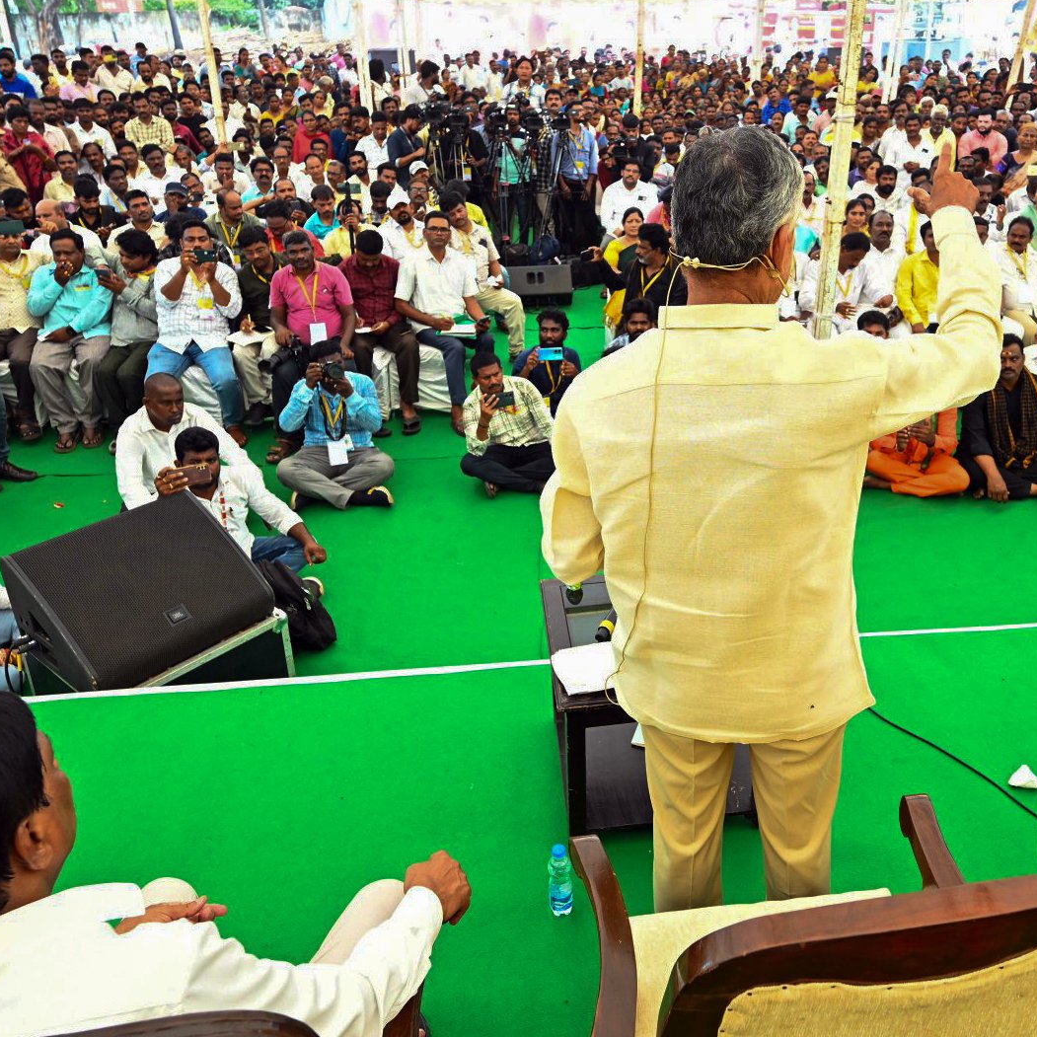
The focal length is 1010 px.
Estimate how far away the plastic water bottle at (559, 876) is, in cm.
234.6
